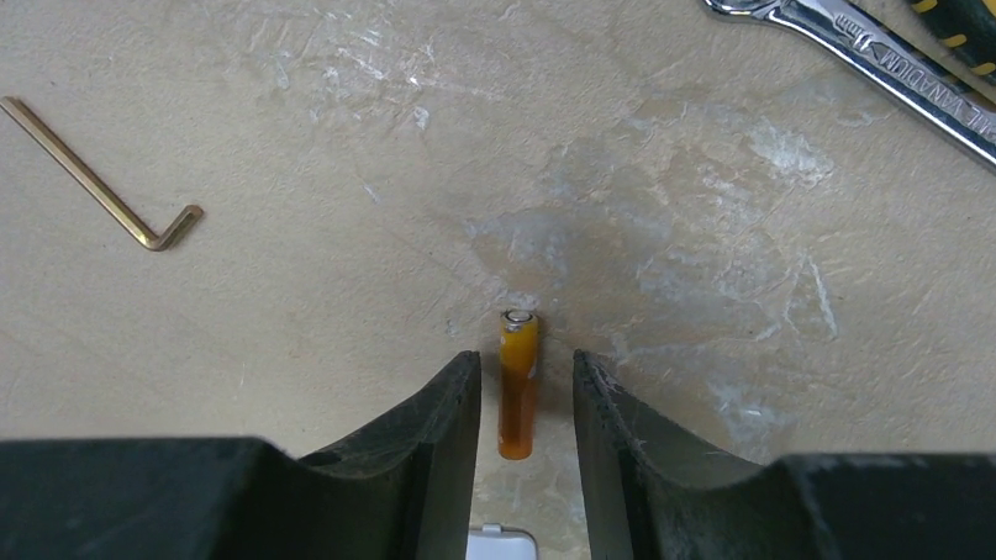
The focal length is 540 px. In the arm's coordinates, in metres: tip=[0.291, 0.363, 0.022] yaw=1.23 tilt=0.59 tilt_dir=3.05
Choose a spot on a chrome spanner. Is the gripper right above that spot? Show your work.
Chrome spanner: pixel (864, 47)
Where the gripper would land: (526, 364)
Offset right in the picture ≈ 0.077 m
Offset up in the picture ≈ 0.080 m
Picture right, in the arm's axes = (cos(yaw), sin(yaw)) = (cos(1.23), sin(1.23)) = (0.334, 0.942)
Picture up, in the arm's axes = (-sin(yaw), cos(yaw)) = (-0.942, 0.334)
Move = offset right × picture right + offset up × picture up = 0.077 × (0.334, 0.942) + 0.080 × (-0.942, 0.334) = (-0.050, 0.099) m
Target = tip + move = (0.291, 0.363) + (-0.050, 0.099) = (0.241, 0.462) m
Length of the move = √((-0.050)² + 0.099²) = 0.111 m
Lined up (within 0.02 m)? 0.111 ≥ 0.02, so no
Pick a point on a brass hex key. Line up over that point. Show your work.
Brass hex key: pixel (93, 180)
Where the gripper would land: (526, 364)
Offset right in the picture ≈ -0.130 m
Offset up in the picture ≈ 0.049 m
Picture right, in the arm's axes = (cos(yaw), sin(yaw)) = (cos(1.23), sin(1.23)) = (0.334, 0.942)
Picture up, in the arm's axes = (-sin(yaw), cos(yaw)) = (-0.942, 0.334)
Move = offset right × picture right + offset up × picture up = -0.130 × (0.334, 0.942) + 0.049 × (-0.942, 0.334) = (-0.090, -0.106) m
Target = tip + move = (0.291, 0.363) + (-0.090, -0.106) = (0.201, 0.257) m
Length of the move = √((-0.090)² + (-0.106)²) = 0.139 m
Lined up before moving (within 0.02 m)? 0.139 ≥ 0.02, so no
